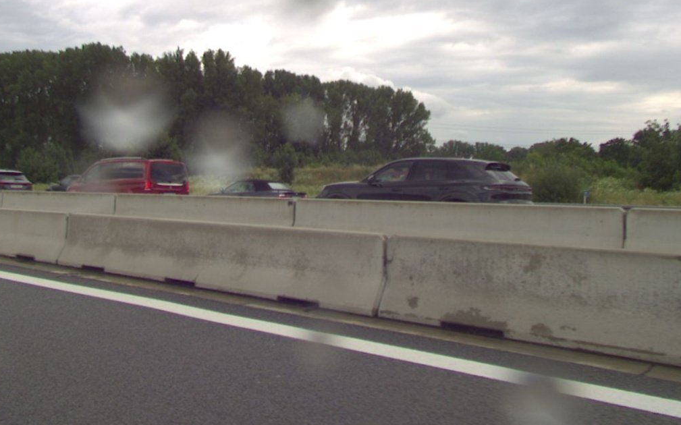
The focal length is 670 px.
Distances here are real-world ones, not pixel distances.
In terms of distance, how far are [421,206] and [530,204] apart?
5.96 feet

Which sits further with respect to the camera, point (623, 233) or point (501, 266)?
point (623, 233)

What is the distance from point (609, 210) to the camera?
10030mm

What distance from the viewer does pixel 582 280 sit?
5.85 m

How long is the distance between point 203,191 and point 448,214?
6112 millimetres

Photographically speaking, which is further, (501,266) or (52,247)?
(52,247)

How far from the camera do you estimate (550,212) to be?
10.5 m

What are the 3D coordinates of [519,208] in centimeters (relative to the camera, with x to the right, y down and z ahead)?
(274, -7, 1079)

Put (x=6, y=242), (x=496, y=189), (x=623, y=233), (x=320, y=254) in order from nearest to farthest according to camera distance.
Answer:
(x=320, y=254), (x=623, y=233), (x=6, y=242), (x=496, y=189)

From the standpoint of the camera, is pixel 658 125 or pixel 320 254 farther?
pixel 658 125

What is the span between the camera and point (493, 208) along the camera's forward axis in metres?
11.0

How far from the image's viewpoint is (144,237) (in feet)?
30.5

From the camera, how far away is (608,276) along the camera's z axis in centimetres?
574

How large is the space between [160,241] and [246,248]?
1.69 metres

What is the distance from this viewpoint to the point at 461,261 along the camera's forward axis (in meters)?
6.45

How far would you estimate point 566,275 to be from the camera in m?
5.92

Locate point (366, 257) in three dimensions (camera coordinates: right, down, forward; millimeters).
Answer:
(256, 442, 7041)

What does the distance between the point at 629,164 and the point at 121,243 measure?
54346 mm

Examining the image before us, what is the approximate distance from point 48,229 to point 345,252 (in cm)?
603

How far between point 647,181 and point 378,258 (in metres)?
51.7

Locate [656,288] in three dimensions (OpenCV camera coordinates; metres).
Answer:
(2.42, 0.56, 5.55)

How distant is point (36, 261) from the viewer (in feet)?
35.2

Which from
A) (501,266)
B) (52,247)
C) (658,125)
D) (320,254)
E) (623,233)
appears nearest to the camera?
(501,266)
